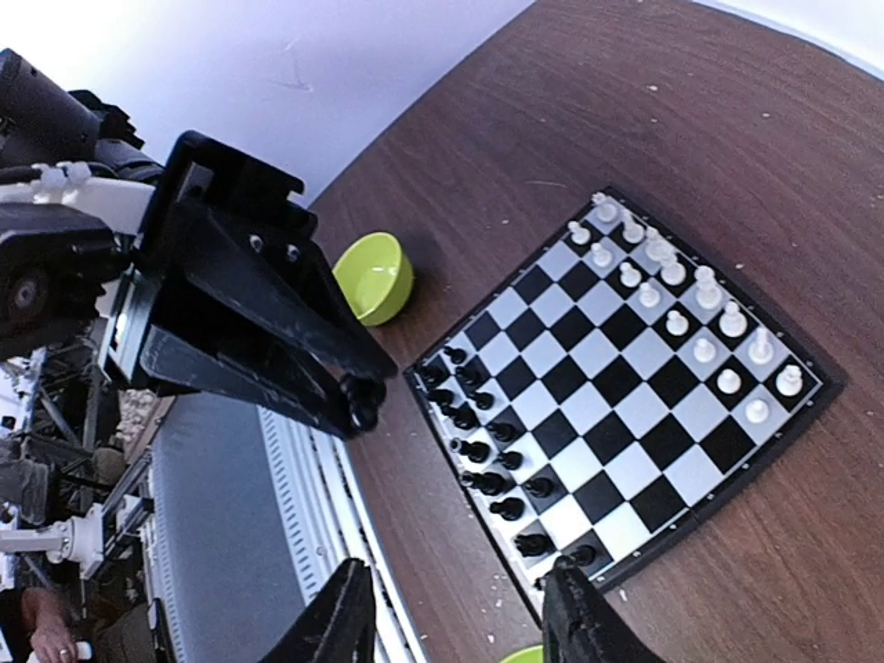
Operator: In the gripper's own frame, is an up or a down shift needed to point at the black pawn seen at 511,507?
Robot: down
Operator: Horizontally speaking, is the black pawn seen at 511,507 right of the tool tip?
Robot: Yes
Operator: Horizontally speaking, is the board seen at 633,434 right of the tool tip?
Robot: Yes
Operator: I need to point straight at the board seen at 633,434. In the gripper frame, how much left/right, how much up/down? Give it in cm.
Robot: right: 13.3; down: 11.3
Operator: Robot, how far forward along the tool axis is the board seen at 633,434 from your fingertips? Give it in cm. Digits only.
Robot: 20.1
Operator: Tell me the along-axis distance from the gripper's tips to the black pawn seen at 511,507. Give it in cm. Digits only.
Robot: 19.5
